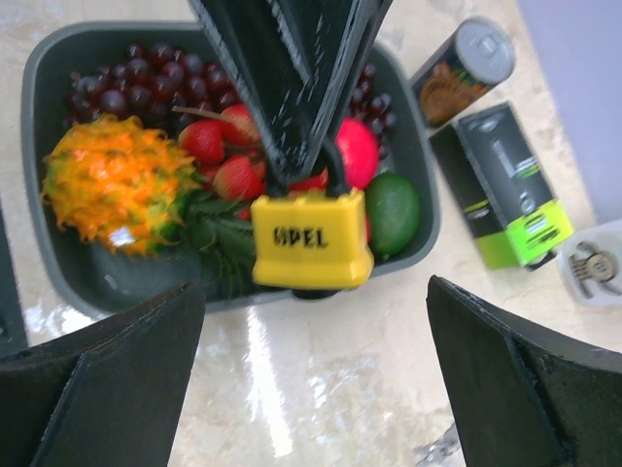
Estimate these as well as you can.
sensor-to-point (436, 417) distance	41 cm
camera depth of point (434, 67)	41 cm
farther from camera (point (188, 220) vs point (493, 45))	Point (493, 45)
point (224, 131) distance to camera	33 cm
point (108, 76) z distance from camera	32 cm
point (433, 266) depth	45 cm
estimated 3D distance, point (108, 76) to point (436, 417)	46 cm
